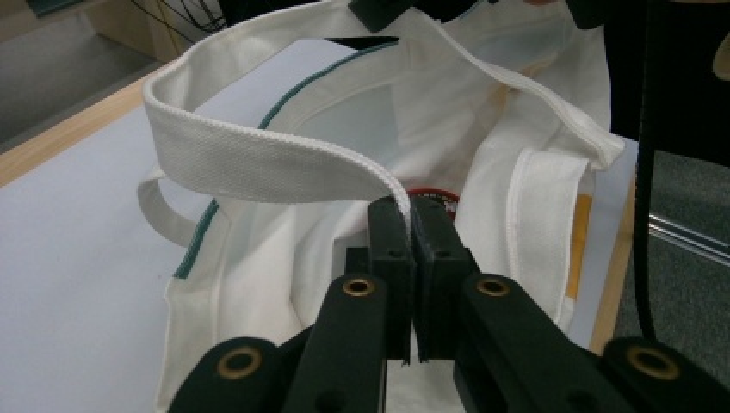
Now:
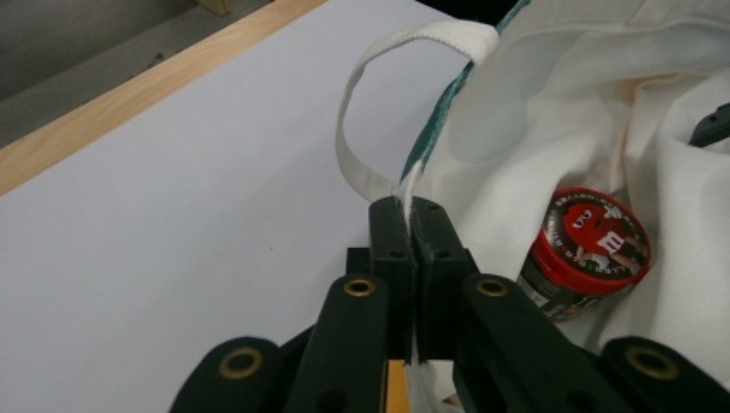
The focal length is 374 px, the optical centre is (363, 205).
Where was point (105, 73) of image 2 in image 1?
hidden
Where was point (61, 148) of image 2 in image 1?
out of view
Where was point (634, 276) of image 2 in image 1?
hidden
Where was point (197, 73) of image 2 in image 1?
[109, 121]
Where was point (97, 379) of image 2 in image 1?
out of view
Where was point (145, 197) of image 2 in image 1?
[39, 240]
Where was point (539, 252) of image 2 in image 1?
hidden
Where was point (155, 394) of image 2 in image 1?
out of view
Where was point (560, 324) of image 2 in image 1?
hidden
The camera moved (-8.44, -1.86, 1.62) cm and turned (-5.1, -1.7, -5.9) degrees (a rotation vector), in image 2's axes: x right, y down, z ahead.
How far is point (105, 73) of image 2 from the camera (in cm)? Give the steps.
Same point in image 1: hidden, so can't triangulate
Estimated depth ≈ 126.7 cm
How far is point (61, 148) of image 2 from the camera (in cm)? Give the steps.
Same point in image 1: out of view, so can't triangulate
Estimated depth ≈ 34.2 cm
